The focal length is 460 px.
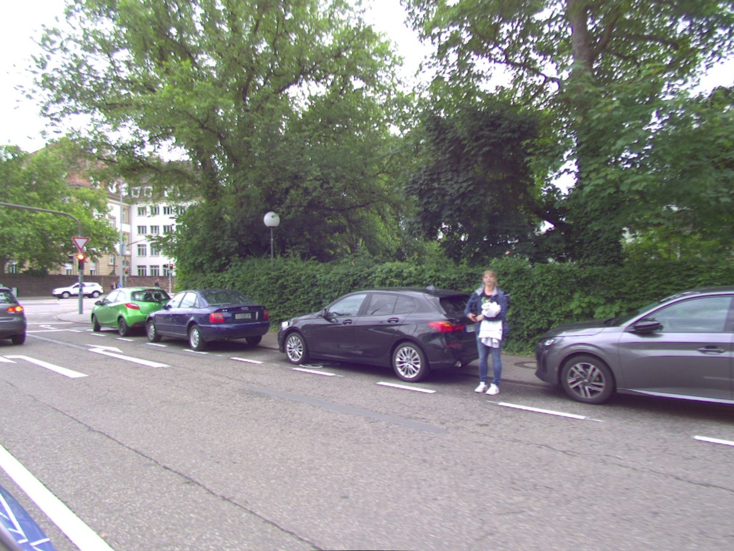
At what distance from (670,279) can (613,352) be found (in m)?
3.25

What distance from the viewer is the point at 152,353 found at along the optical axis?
407 inches

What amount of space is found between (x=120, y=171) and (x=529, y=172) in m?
17.9

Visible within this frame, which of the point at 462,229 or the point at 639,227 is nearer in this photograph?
the point at 639,227

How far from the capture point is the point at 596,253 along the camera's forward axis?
34.2 ft

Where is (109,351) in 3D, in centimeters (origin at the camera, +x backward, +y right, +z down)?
(-1062, -597, 172)

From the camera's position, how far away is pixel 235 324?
1028 cm

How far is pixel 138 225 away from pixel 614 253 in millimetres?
80739

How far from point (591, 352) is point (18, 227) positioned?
178 feet

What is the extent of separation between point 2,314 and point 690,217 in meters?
15.2

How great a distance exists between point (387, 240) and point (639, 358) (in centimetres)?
1734

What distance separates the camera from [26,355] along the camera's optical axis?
9.93 metres

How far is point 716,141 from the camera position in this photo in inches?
263

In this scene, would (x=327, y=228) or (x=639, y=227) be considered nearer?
(x=639, y=227)

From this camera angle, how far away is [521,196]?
35.2 feet

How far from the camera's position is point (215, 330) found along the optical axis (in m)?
10.1

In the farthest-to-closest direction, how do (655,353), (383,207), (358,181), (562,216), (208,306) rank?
(383,207) > (358,181) > (562,216) > (208,306) > (655,353)

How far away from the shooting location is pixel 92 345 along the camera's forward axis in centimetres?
1205

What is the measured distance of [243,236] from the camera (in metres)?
17.6

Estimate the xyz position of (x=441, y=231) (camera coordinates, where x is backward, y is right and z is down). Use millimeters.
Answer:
(-13159, 2132, -1244)

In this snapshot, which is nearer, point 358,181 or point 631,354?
point 631,354

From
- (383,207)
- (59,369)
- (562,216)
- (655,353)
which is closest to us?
(655,353)

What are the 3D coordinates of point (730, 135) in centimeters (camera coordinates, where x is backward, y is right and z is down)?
(-661, 525, -196)
